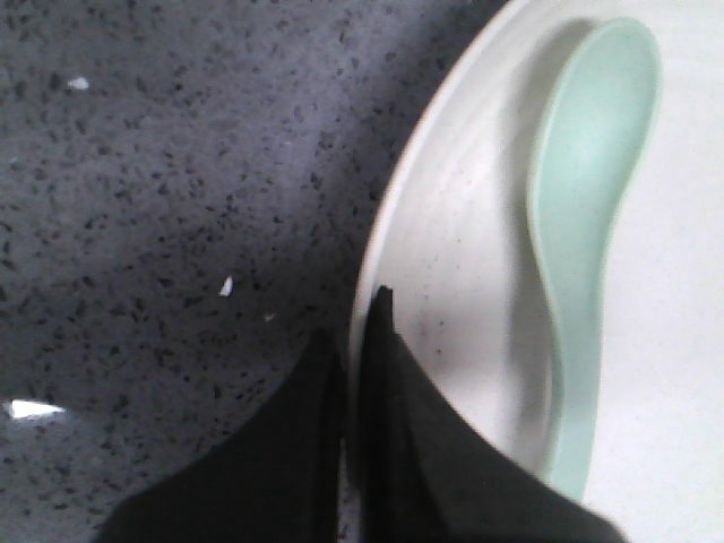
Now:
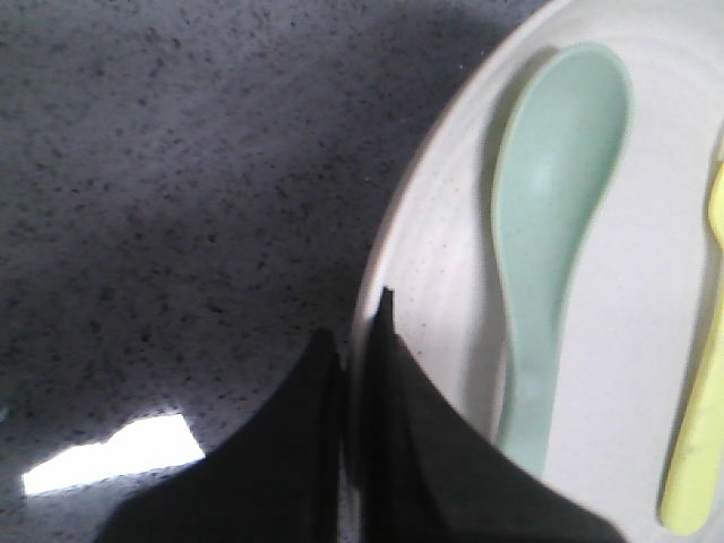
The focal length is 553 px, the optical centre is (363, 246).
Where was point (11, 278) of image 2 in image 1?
[215, 119]
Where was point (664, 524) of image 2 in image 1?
out of view
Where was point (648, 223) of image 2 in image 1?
out of view
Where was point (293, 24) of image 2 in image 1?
out of view
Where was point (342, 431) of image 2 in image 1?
on the gripper
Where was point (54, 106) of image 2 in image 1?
out of view
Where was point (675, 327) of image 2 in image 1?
out of view
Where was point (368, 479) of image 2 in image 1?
on the gripper
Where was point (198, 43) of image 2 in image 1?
out of view
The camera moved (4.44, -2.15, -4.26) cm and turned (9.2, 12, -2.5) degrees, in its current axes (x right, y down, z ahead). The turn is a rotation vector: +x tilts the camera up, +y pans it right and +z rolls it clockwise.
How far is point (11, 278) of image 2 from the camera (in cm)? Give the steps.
Same point in image 1: (215, 119)
Lens distortion: small
Without the rotation = (215, 119) rotated by (-9.2, -12, 2.5) degrees = (91, 194)
Parallax in y = 194 − 278 = -84 px
Pixels from centre = 194 − 246 = -52 px
Depth = (focal length × move down − pixels from centre × move ahead) / parallax = (553 × (-2.15) − (-52) × (-4.26)) / (-84) = (-1188.95 − 221.52) / (-84) = -1410.47 / (-84) = 16.8 cm
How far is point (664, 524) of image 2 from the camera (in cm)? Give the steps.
Same point in image 1: out of view, so can't triangulate
Estimated depth ≈ 22.1 cm
